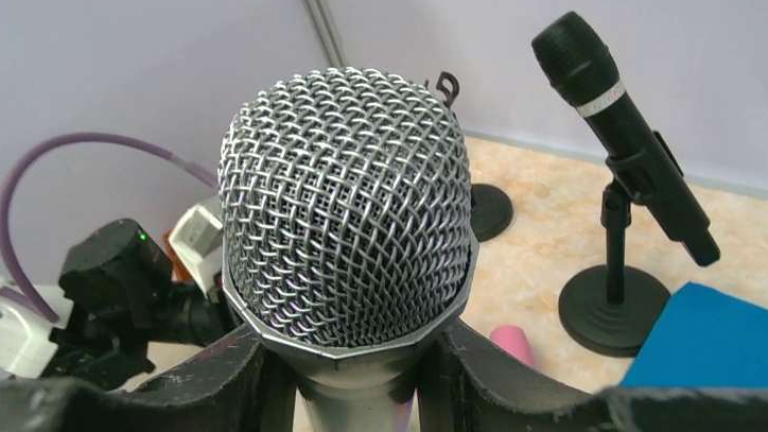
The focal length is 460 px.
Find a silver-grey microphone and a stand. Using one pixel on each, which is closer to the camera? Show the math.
Silver-grey microphone: pixel (351, 246), depth ≈ 7.8 cm
Stand: pixel (492, 206), depth ≈ 64.1 cm
Depths: 7.8 < 64.1
Closer: silver-grey microphone
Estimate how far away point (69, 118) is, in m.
0.67
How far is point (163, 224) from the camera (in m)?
0.81
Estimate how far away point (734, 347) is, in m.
0.41
